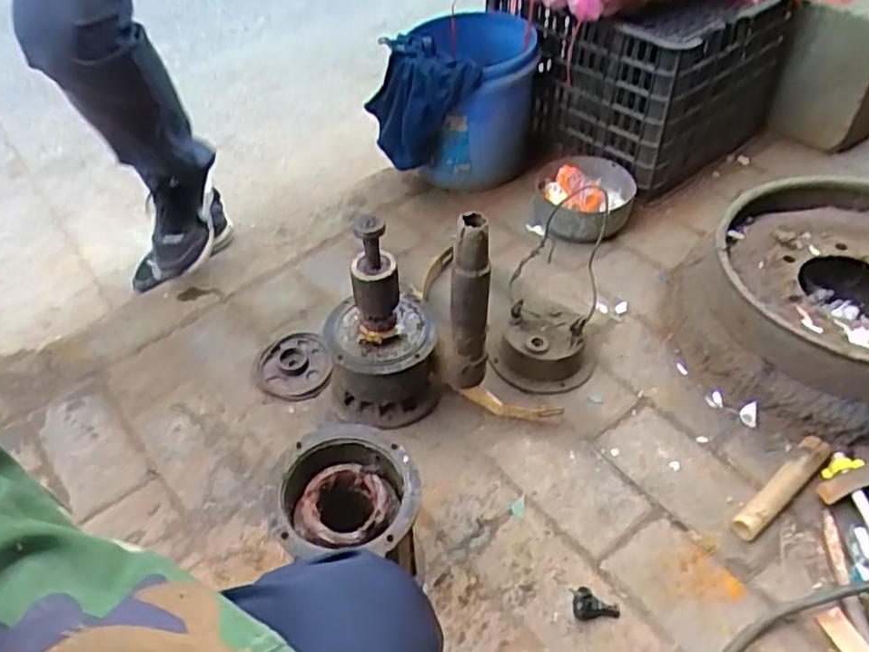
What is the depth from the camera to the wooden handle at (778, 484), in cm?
86.8
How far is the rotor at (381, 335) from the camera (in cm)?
92.5
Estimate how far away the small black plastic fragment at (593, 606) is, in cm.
79.2
